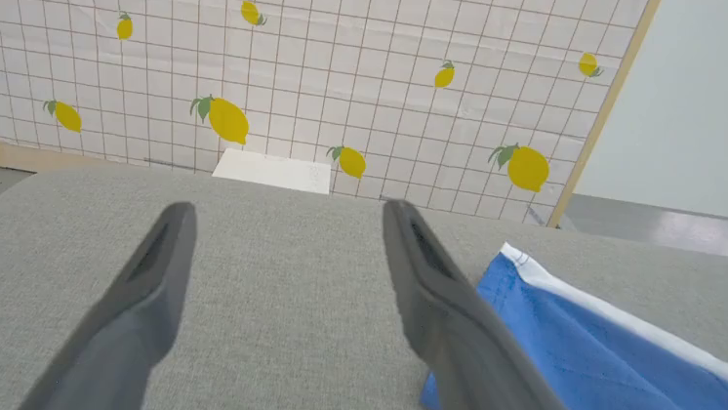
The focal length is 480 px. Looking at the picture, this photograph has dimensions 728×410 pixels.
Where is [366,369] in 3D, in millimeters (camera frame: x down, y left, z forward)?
(91, 0, 273)

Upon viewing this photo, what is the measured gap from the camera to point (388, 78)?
0.865 m

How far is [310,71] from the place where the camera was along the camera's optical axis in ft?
2.785

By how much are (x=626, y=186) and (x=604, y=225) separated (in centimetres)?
10.2

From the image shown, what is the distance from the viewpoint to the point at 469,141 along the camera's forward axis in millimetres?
937

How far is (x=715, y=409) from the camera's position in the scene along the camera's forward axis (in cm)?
27.7

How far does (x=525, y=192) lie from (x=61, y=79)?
3.060ft

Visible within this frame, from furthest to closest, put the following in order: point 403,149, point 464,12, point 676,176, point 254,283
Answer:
1. point 676,176
2. point 403,149
3. point 464,12
4. point 254,283

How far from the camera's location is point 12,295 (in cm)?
26.3

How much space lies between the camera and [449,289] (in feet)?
0.278

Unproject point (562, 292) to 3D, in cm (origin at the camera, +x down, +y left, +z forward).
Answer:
(5.7, -12.8, 34.4)

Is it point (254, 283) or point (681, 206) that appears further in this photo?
point (681, 206)

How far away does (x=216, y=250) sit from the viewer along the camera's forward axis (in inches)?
13.07

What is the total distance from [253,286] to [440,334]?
244 mm

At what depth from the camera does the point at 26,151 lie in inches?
35.35

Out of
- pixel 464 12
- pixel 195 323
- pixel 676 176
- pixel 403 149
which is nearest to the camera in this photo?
pixel 195 323

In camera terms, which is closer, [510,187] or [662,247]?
[662,247]

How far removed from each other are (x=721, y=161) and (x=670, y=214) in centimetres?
15.6

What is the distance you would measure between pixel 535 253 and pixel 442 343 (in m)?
0.364

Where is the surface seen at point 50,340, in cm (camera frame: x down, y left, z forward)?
(7.7, 17.5, 24.2)

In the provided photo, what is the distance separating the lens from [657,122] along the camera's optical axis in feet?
3.716

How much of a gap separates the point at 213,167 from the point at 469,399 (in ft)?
3.040

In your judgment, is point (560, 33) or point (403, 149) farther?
point (403, 149)
